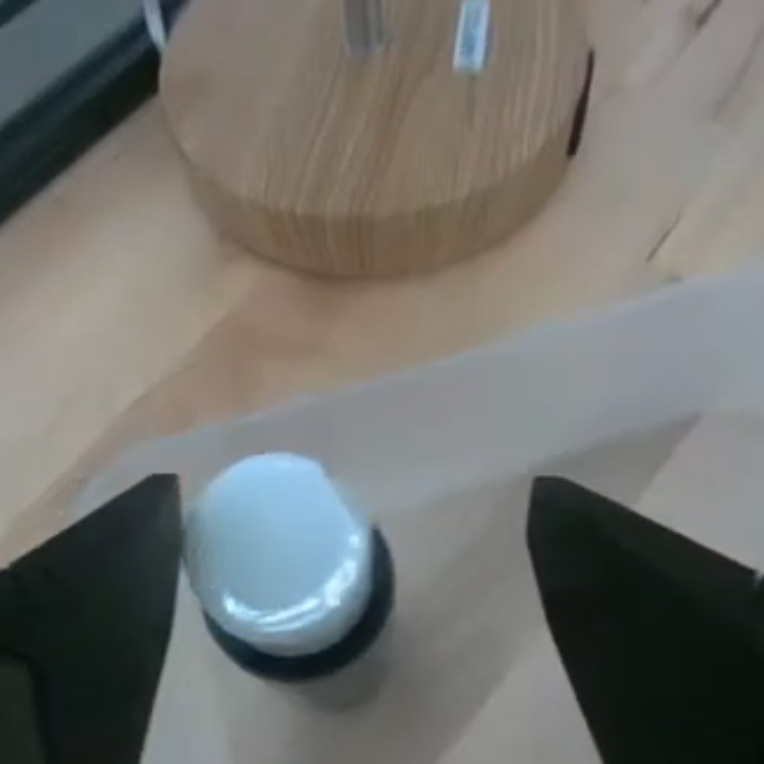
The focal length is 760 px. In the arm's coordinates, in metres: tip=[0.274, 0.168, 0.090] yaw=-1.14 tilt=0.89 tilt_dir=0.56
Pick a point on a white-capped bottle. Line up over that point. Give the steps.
White-capped bottle: pixel (284, 563)
Going straight down, the gripper lands at: (378, 512)
Gap right in the image ≈ -0.013 m
Gap up in the image ≈ -0.008 m
Image right, in the arm's axes = (cos(yaw), sin(yaw)) = (cos(-1.14), sin(-1.14)) = (0.418, -0.909)
Image up, in the arm's axes = (-sin(yaw), cos(yaw)) = (0.909, 0.418)
Move = gap right · image right + gap up · image up = -0.013 · (0.418, -0.909) + (-0.008) · (0.909, 0.418) = (-0.013, 0.008) m
Goal = tip + move = (0.274, 0.168) + (-0.013, 0.008) = (0.261, 0.176) m
Distance to move = √((-0.013)² + 0.008²) = 0.015 m
Already lined up (within 0.02 m)? 0.015 < 0.02, so yes
